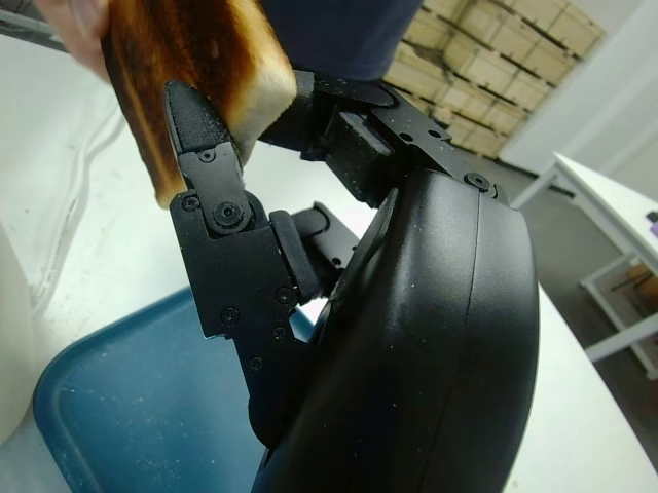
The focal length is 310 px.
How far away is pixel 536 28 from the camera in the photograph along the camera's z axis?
2.44 metres

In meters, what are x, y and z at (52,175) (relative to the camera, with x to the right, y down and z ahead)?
(-0.228, -0.057, 0.263)

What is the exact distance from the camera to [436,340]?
55 millimetres

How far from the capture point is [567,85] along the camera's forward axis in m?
2.71

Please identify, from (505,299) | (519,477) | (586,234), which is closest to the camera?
(505,299)

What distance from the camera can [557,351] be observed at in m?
0.38

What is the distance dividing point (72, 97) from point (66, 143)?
9.1 cm

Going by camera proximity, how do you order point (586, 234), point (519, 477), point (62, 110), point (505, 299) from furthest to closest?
1. point (586, 234)
2. point (62, 110)
3. point (519, 477)
4. point (505, 299)

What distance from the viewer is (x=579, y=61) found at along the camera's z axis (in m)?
2.64

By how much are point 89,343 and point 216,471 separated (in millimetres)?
106

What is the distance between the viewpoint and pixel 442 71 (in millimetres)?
2494

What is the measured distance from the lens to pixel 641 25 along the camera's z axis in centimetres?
239.9

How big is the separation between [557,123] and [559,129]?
0.07 meters

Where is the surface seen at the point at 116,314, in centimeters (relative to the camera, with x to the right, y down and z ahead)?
(-13.8, 5.1, 21.1)

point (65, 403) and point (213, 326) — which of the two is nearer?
point (213, 326)

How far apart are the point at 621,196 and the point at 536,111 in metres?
2.07

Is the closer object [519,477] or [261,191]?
[519,477]

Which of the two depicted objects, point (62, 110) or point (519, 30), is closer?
point (62, 110)

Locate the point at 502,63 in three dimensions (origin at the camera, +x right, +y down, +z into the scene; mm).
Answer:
(1551, -1497, 2574)

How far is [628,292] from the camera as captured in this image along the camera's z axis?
6.937ft

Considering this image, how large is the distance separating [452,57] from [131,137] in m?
3.03

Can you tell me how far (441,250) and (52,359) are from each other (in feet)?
0.70

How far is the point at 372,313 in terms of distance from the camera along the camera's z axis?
2.28 inches
